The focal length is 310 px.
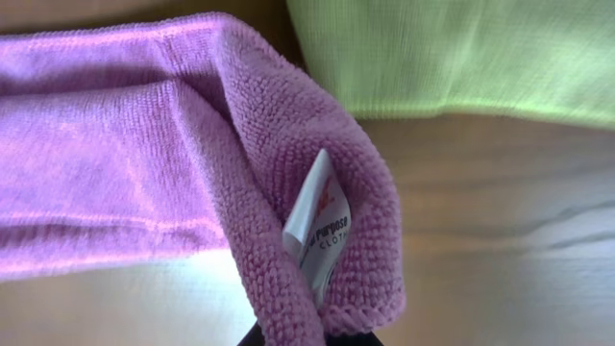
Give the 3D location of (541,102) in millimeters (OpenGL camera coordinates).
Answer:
(109, 32, -142)

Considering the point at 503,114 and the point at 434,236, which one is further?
the point at 434,236

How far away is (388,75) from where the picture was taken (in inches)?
5.16

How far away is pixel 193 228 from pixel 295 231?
0.108 metres

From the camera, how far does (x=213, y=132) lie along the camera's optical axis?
119 millimetres

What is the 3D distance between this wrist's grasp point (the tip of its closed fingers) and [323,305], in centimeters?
2.9

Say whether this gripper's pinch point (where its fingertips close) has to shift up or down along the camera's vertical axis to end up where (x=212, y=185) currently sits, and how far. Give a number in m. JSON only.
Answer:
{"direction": "up", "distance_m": 0.030}

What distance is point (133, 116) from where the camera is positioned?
137 millimetres

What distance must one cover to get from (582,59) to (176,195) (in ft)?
0.631

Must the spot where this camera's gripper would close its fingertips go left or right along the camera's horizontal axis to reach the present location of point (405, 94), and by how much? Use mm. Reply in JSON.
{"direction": "right", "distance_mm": 44}

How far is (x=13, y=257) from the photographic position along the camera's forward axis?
17.4 cm

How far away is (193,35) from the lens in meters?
0.127

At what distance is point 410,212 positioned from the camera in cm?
17.9

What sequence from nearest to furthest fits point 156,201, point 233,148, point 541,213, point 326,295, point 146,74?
point 326,295
point 233,148
point 146,74
point 156,201
point 541,213

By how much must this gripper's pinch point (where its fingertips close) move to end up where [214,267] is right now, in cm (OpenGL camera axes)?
(-5.6, -2.6, -10.1)

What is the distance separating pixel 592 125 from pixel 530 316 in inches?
5.51

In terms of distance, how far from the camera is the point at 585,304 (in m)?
0.212

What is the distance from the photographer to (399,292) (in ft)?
0.255

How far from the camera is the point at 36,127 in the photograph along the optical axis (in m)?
0.141

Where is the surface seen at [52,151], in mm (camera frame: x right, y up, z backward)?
(-120, 10, -147)

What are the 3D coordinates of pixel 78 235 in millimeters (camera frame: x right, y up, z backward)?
(-125, -36, -171)

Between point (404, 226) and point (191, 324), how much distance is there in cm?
16.1

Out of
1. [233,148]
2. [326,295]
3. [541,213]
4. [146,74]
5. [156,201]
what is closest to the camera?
[326,295]

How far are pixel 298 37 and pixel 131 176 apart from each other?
0.340ft

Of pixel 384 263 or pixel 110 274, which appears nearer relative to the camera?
pixel 384 263

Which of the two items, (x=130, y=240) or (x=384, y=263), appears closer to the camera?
(x=384, y=263)
